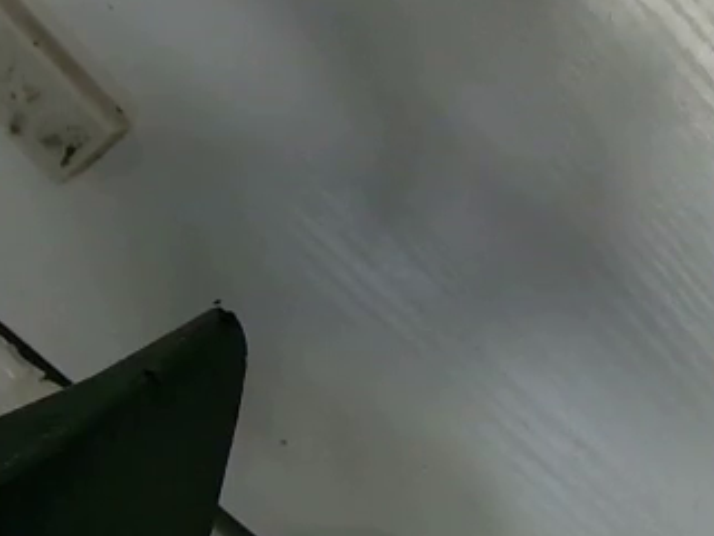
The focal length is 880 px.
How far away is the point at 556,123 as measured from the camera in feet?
0.65

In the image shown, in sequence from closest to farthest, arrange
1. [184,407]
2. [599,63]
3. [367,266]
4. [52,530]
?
[52,530] < [184,407] < [599,63] < [367,266]

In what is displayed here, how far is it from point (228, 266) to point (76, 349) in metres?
0.05

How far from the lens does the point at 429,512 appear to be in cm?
23.6

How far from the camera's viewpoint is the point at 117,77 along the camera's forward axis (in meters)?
0.21

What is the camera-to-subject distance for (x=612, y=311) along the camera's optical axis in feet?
0.68

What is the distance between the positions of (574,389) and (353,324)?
5.7 centimetres

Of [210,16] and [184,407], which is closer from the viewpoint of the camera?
[184,407]

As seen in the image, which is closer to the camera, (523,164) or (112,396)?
(112,396)

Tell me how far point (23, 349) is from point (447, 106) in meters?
0.13

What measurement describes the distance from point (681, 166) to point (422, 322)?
0.07m

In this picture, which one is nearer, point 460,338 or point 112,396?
point 112,396

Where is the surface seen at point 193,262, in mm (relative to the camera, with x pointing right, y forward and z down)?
(-39, 226, -2)

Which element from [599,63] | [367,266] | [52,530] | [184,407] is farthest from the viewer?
[367,266]

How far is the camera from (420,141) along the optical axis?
0.671 ft

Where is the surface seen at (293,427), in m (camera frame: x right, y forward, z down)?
(-0.015, 0.235, 0.041)

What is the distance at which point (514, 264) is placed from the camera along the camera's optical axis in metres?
0.21

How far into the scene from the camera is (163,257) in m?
0.23

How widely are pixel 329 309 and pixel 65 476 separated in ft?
0.42

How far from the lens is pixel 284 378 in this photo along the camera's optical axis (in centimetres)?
23.1

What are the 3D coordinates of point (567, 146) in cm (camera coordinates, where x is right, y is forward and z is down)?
(4.9, 19.8, -2.8)

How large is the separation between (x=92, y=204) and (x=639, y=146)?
132 mm

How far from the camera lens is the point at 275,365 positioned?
0.756 ft
